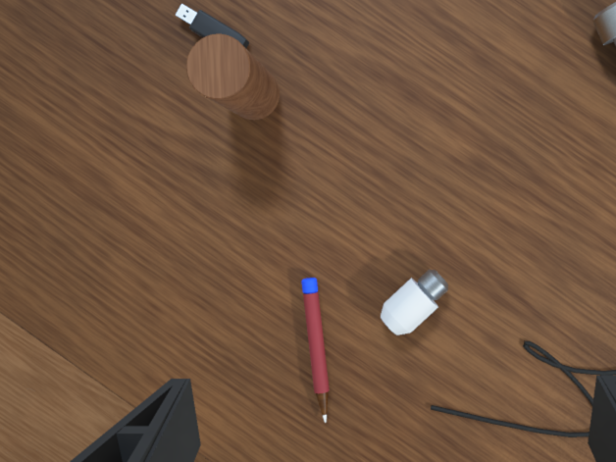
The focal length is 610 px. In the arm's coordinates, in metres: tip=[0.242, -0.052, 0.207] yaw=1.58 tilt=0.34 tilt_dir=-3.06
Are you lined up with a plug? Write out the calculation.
Plug: pixel (413, 302)
Going straight down, the gripper lands at: (400, 271)
Gap right in the image ≈ 0.007 m
Gap up in the image ≈ -0.017 m
Image right, in the arm's axes = (cos(yaw), sin(yaw)) = (cos(1.58), sin(1.58)) = (-0.009, 1.000)
Image up, in the arm's axes = (-sin(yaw), cos(yaw)) = (-1.000, -0.009)
Move = gap right × image right + gap up × image up = 0.007 × (-0.009, 1.000) + (-0.017) × (-1.000, -0.009) = (0.017, 0.007) m
Target = tip + move = (0.242, -0.052) + (0.017, 0.007) = (0.259, -0.045) m
Distance to move = √(0.017² + 0.007²) = 0.018 m
Lined up (within 0.02 m)? 0.018 < 0.02, so yes
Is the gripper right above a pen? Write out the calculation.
Pen: pixel (316, 342)
Going straight down, the gripper lands at: (400, 271)
Gap right in the image ≈ -0.053 m
Gap up in the image ≈ -0.044 m
Image right, in the arm's axes = (cos(yaw), sin(yaw)) = (cos(1.58), sin(1.58)) = (-0.009, 1.000)
Image up, in the arm's axes = (-sin(yaw), cos(yaw)) = (-1.000, -0.009)
Move = gap right × image right + gap up × image up = -0.053 × (-0.009, 1.000) + (-0.044) × (-1.000, -0.009) = (0.044, -0.053) m
Target = tip + move = (0.242, -0.052) + (0.044, -0.053) = (0.286, -0.105) m
Distance to move = √(0.044² + (-0.053)²) = 0.069 m
Lined up (within 0.02 m)? 0.069 ≥ 0.02, so no
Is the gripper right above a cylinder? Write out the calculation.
Cylinder: pixel (231, 77)
Going straight down, the gripper lands at: (400, 271)
Gap right in the image ≈ -0.085 m
Gap up in the image ≈ 0.107 m
Image right, in the arm's axes = (cos(yaw), sin(yaw)) = (cos(1.58), sin(1.58)) = (-0.009, 1.000)
Image up, in the arm's axes = (-sin(yaw), cos(yaw)) = (-1.000, -0.009)
Move = gap right × image right + gap up × image up = -0.085 × (-0.009, 1.000) + 0.107 × (-1.000, -0.009) = (-0.106, -0.086) m
Target = tip + move = (0.242, -0.052) + (-0.106, -0.086) = (0.136, -0.138) m
Distance to move = √((-0.106)² + (-0.086)²) = 0.136 m
Lined up (within 0.02 m)? 0.136 ≥ 0.02, so no
